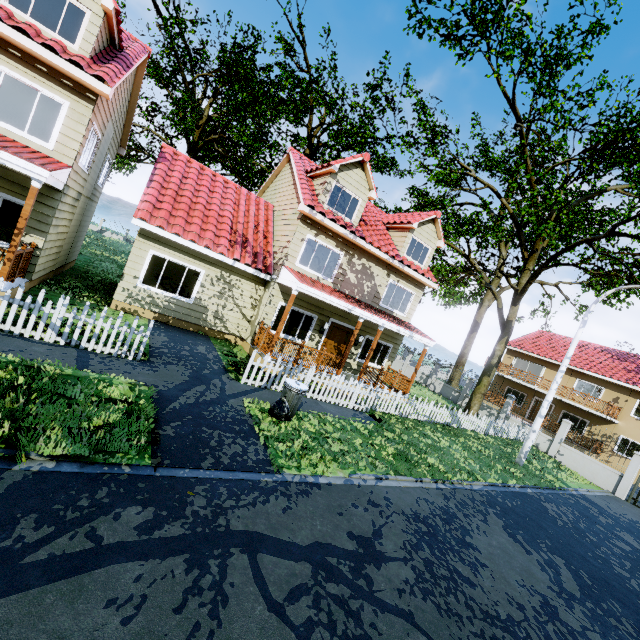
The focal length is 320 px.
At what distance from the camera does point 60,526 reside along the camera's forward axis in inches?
135

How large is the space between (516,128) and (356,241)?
10.2m

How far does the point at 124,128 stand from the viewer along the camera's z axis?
49.7ft

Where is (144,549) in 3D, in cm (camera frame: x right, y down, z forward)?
(-195, 255, 355)

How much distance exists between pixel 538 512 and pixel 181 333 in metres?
13.0

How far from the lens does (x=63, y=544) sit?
3.26 meters

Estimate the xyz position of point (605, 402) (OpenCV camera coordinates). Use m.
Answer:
(21.08, 6.09, 23.62)

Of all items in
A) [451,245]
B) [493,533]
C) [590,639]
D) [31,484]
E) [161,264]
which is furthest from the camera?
[451,245]

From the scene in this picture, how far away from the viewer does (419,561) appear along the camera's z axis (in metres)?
5.24

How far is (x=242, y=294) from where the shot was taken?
13414 mm

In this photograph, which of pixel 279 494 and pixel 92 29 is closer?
pixel 279 494

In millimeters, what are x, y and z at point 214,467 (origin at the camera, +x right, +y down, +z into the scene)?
(-1802, 2519, 5465)

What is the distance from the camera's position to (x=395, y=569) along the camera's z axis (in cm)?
484

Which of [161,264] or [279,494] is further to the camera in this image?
[161,264]

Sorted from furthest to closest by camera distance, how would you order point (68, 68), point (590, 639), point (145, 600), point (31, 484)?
point (68, 68)
point (590, 639)
point (31, 484)
point (145, 600)

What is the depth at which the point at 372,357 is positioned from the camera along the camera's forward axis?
16594mm

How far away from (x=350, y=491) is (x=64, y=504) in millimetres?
4738

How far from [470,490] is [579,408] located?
992 inches

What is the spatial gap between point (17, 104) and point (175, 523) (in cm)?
1120

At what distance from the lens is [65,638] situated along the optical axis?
257cm

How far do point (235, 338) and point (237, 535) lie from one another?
10033mm

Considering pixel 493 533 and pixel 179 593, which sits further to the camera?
pixel 493 533

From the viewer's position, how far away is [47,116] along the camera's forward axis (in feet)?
28.8
